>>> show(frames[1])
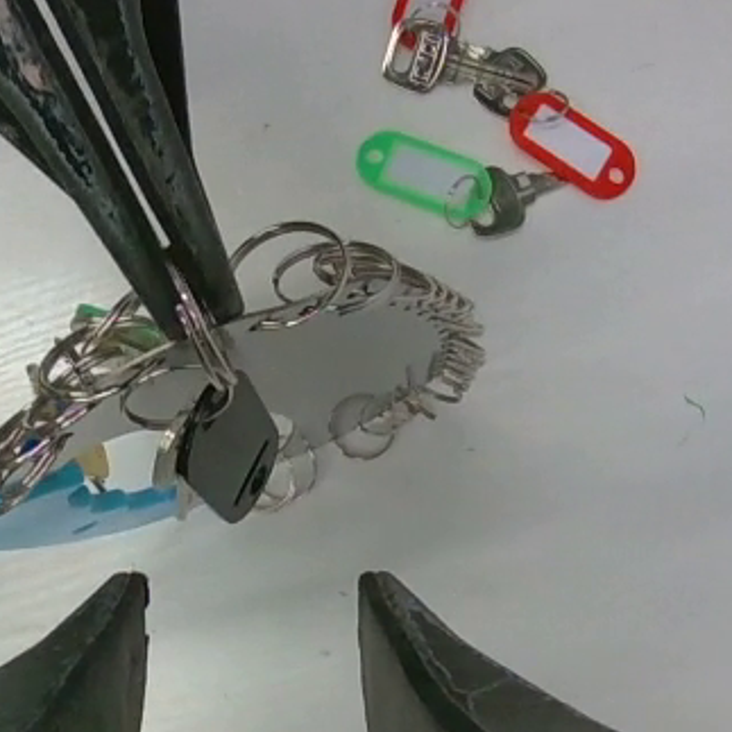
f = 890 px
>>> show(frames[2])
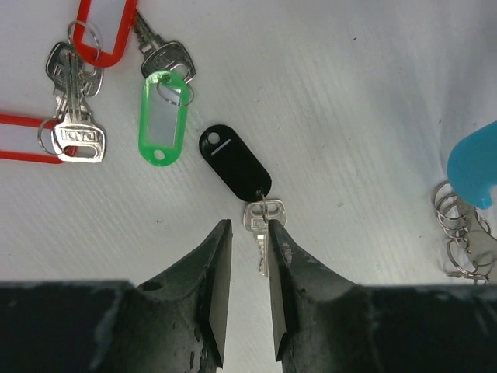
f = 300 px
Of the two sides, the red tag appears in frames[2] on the left.
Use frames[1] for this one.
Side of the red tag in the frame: right.
